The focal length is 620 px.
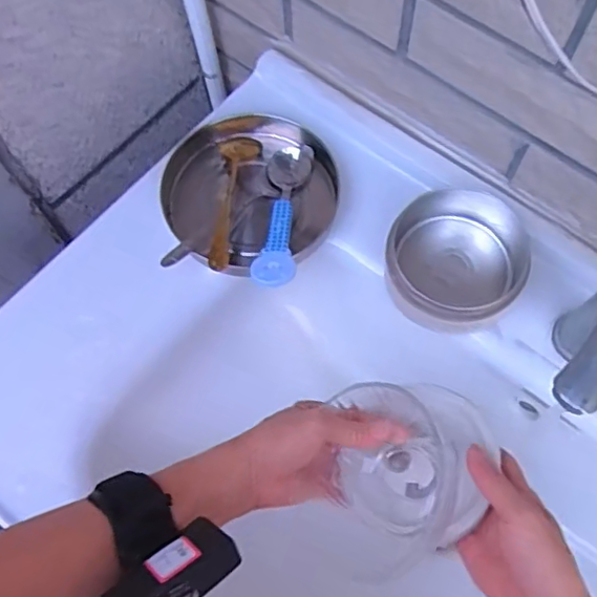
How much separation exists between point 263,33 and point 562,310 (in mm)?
412

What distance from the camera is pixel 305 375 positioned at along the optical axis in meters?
0.607

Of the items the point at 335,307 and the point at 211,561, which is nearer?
the point at 211,561

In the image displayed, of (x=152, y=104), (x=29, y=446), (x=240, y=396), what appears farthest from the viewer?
(x=152, y=104)

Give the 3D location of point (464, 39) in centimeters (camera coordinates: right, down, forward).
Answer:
(12.7, -19.7, 47.6)

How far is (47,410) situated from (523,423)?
0.408 meters

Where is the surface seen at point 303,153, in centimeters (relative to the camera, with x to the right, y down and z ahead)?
(0.5, -13.5, 58.4)

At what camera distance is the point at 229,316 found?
0.566 meters

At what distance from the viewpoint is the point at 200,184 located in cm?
60.0

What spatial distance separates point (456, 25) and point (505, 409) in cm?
32.6

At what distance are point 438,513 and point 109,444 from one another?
0.903 ft

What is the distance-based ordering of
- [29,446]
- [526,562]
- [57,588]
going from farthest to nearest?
[29,446] > [526,562] > [57,588]

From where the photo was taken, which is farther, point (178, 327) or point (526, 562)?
point (178, 327)

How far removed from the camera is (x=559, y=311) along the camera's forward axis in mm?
531

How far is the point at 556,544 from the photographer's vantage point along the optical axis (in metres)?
0.363

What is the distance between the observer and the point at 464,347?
578 millimetres

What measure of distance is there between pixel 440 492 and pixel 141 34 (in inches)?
21.54

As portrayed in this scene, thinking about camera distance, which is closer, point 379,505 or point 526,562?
point 526,562

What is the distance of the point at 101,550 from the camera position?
1.097 feet

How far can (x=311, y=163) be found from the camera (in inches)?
23.12

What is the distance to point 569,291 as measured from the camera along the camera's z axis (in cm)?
53.8

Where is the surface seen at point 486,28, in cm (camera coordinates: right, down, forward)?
(13.7, -19.7, 45.6)

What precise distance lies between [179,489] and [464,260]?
0.306 metres
